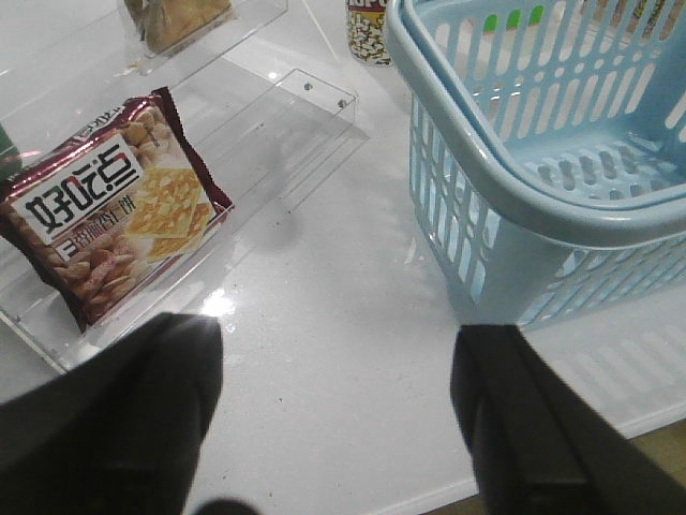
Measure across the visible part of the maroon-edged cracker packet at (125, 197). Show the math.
Actual span ≈ 13.5 cm
Edges: (32, 263), (193, 149)
Span in pixels = sqrt((193 - 32)^2 + (263 - 149)^2) = 197 px
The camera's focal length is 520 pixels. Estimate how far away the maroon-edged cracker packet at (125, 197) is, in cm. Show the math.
Depth = focal length * actual span / span in pixels = 520 * 13.5 / 197 = 35.6 cm
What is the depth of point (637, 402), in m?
0.37
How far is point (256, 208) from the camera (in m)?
0.47
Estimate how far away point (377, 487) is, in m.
0.34
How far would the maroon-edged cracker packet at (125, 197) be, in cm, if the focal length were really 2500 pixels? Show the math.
Depth = focal length * actual span / span in pixels = 2500 * 13.5 / 197 = 171.3 cm
